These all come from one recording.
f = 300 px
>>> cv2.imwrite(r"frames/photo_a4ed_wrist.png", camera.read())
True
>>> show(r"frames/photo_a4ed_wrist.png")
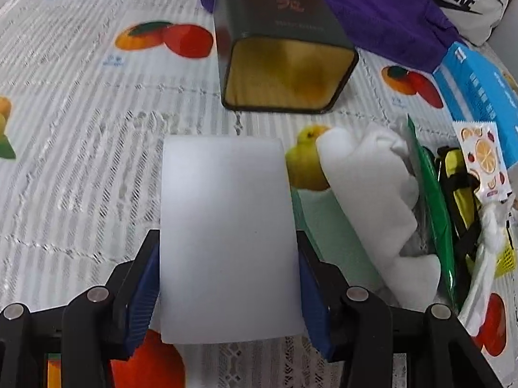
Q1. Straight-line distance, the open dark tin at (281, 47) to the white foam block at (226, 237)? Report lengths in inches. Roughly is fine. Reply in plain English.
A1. They're about 4 inches apart.

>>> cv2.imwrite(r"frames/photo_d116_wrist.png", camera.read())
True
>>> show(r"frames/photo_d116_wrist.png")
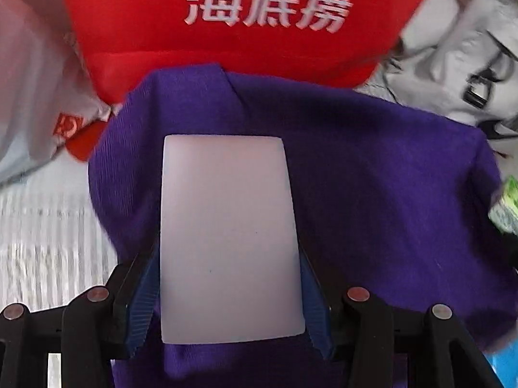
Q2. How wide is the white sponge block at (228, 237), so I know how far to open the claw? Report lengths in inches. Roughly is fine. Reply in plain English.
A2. 2 inches or so.

